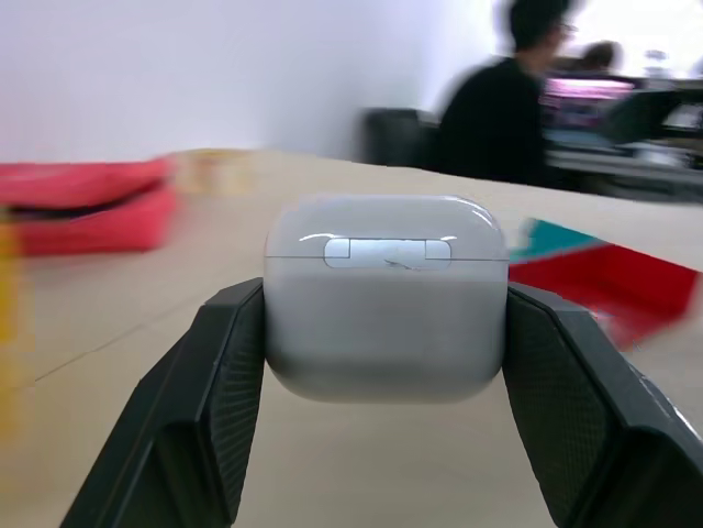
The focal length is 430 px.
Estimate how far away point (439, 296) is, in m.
0.085
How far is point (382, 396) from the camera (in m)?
0.089
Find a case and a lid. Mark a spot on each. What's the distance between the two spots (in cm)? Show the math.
Case: pixel (387, 286), depth ≈ 8.5 cm
Lid: pixel (453, 228), depth ≈ 8.6 cm
Gap in the image plane ≈ 1.8 cm
Depth gap = 8.6 − 8.5 = 0.1 cm
Distance = √(gap in the image plane² + depth gap²) = √(1.8² + 0.1²) = 1.8 cm
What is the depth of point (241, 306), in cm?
8.1
